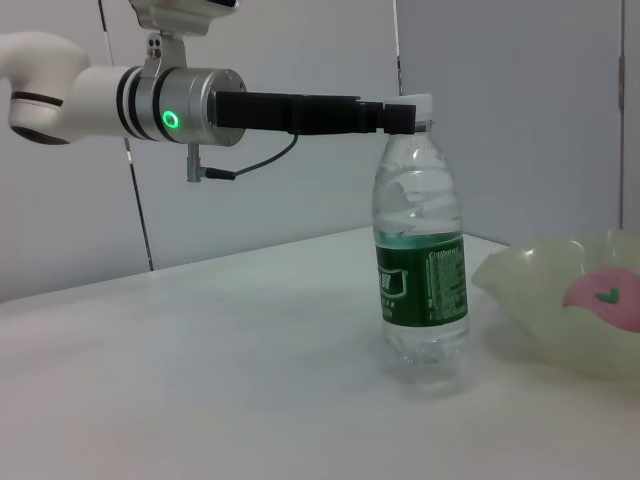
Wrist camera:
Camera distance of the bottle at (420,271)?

The camera is 40.0 cm from the bottle at (420,271).

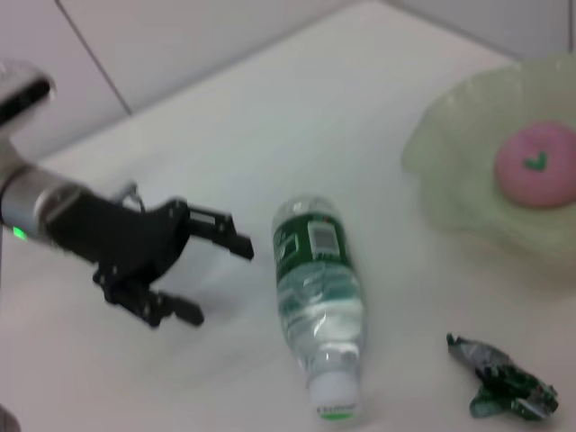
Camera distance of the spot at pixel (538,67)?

The camera is 46.7 cm from the spot at pixel (538,67).

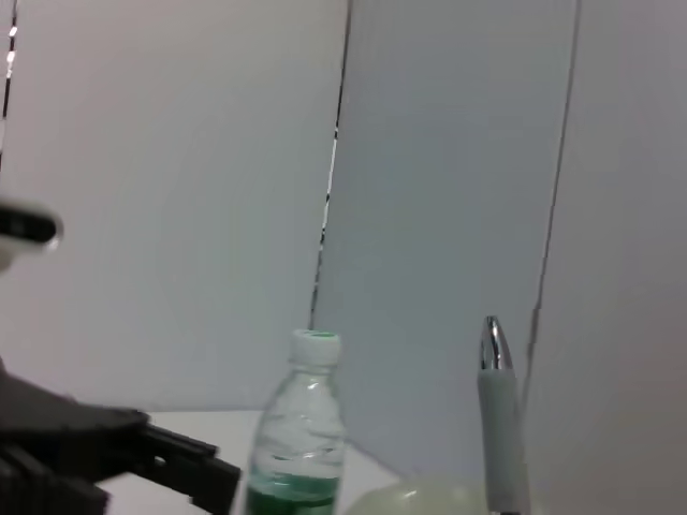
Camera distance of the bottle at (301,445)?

The camera is 38.8 cm from the bottle at (301,445).

